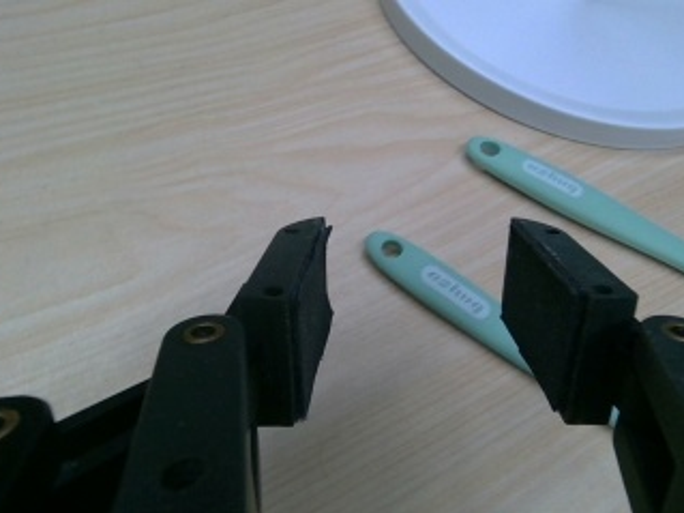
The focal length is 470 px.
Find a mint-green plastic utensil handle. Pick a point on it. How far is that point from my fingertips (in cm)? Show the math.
Where the fingertips would meet: at (429, 266), depth ≈ 11.2 cm
Mint-green plastic utensil handle: at (530, 177), depth ≈ 17.5 cm
Ahead = object depth - fingertip depth = 17.5 - 11.2 = 6.3 cm
Right of the fingertips ≈ 4.4 cm
Down from the fingertips ≈ -3.2 cm
Straight-line distance = sqrt(ahead^2 + right^2 + down^2) = sqrt(6.3^2 + 4.4^2 + (-3.2)^2) = 8.3 cm
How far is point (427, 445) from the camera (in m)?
0.129
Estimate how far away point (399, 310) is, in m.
0.149
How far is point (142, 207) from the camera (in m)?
0.153
